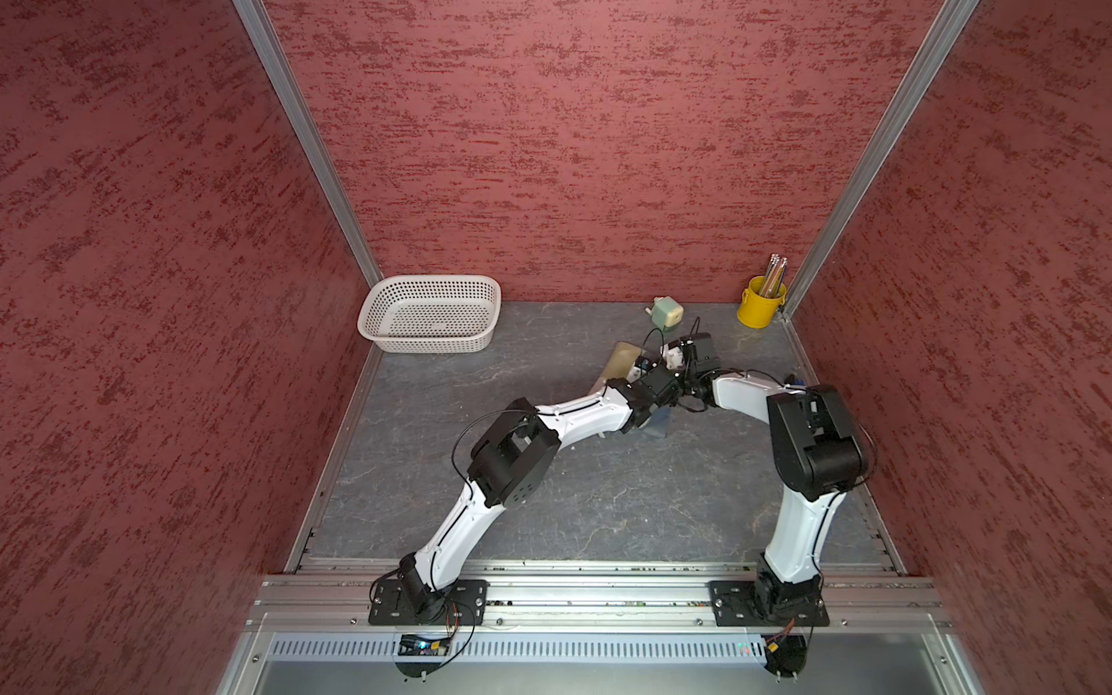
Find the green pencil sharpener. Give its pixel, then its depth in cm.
(665, 313), 112.6 cm
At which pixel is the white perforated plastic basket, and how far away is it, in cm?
(452, 311), 121.1 cm
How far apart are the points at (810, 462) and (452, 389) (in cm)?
79.5
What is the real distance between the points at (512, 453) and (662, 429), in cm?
49.2
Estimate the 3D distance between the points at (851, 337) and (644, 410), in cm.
62.8
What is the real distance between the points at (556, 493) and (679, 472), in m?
0.27
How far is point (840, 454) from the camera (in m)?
0.53
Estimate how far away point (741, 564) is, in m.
0.81
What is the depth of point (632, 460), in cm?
93.4
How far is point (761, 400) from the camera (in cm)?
61.9
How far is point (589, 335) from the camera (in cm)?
116.5
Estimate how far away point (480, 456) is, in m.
0.59
